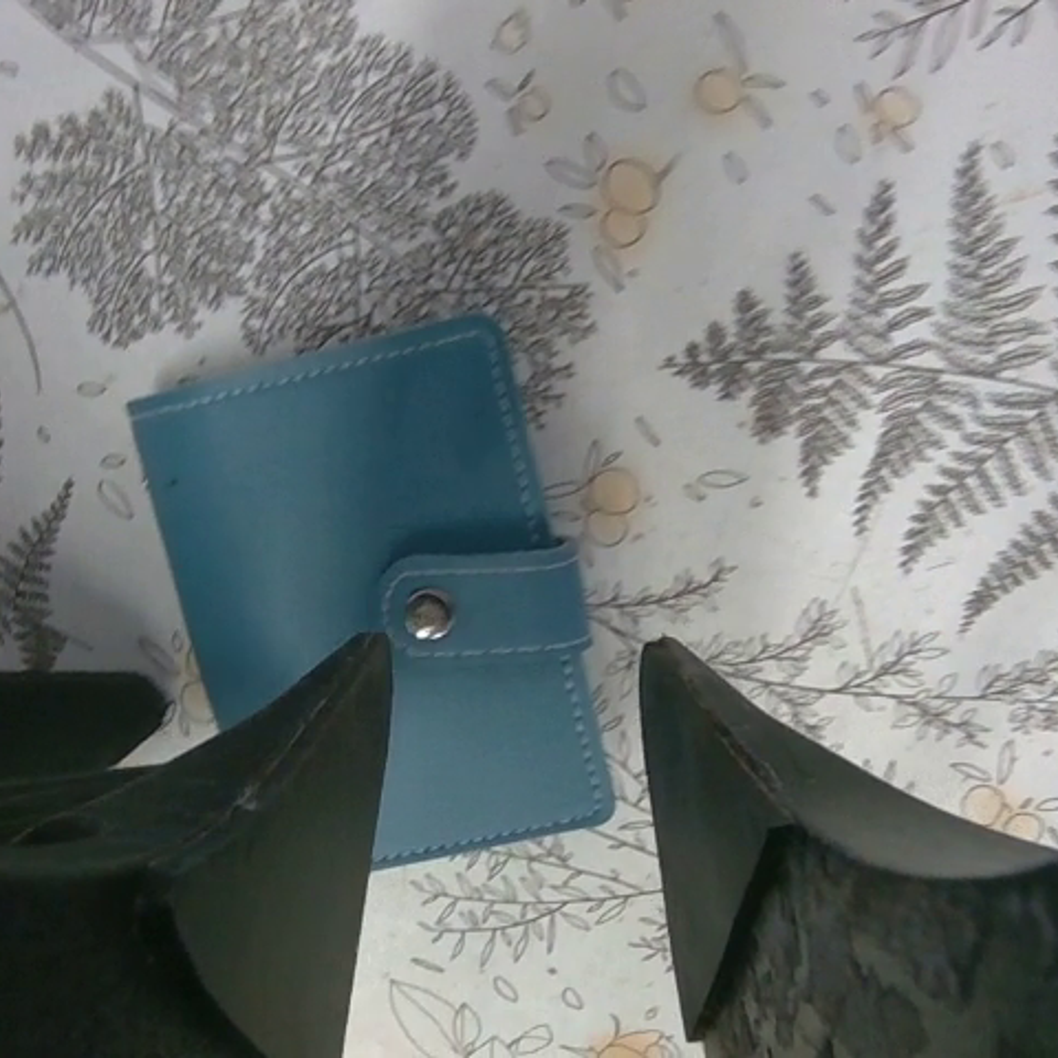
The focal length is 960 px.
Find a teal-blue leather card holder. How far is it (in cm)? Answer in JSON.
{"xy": [342, 483], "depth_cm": 18.0}
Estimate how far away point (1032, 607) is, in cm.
19.5
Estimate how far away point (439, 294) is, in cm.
19.1
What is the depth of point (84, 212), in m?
0.192
